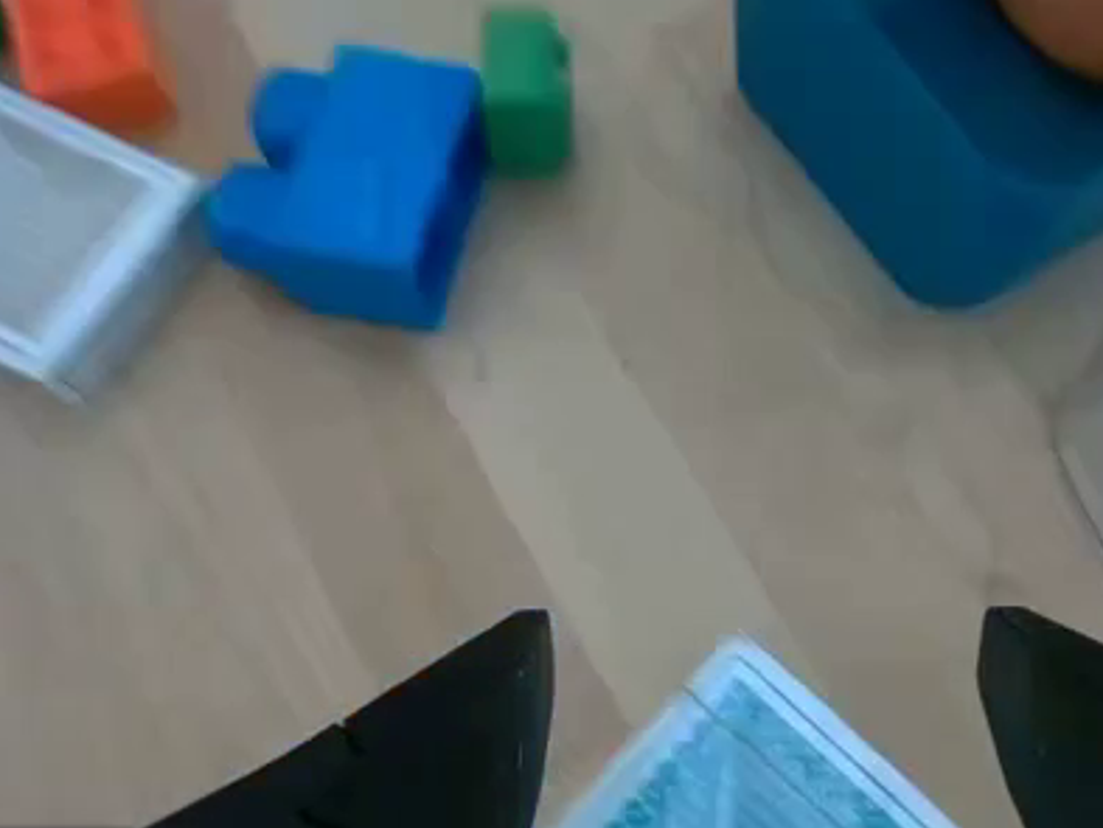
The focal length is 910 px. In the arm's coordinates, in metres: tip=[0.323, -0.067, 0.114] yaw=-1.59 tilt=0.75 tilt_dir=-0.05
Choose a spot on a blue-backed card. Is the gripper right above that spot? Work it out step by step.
Blue-backed card: at (733, 823)
Going straight down, the gripper lands at: (708, 749)
Gap right in the picture: about 0.006 m
Gap up in the picture: about -0.016 m
Picture right, in the arm's axes = (cos(yaw), sin(yaw)) = (cos(-1.59), sin(-1.59)) = (-0.019, -1.000)
Picture up, in the arm's axes = (-sin(yaw), cos(yaw)) = (1.000, -0.019)
Move = gap right * picture right + gap up * picture up = 0.006 * (-0.019, -1.000) + (-0.016) * (1.000, -0.019) = (-0.016, -0.006) m
Target = tip + move = (0.323, -0.067) + (-0.016, -0.006) = (0.307, -0.073) m
Length of the move = sqrt((-0.016)^2 + (-0.006)^2) = 0.017 m
Lined up (within 0.02 m)? 0.017 < 0.02, so yes
